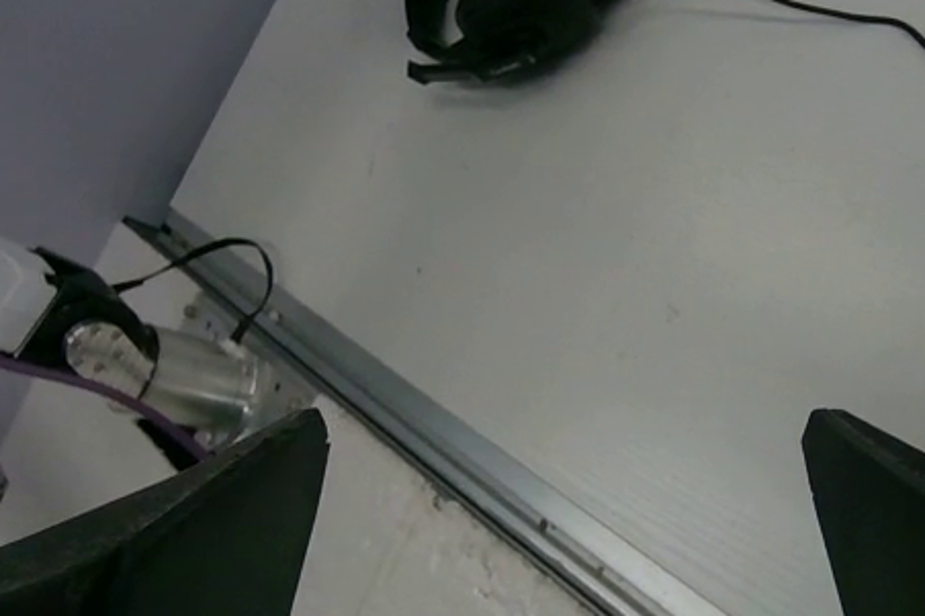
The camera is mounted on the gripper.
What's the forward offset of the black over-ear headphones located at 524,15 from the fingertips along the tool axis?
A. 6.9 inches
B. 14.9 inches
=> B.
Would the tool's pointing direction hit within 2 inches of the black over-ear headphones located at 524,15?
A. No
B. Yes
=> A.
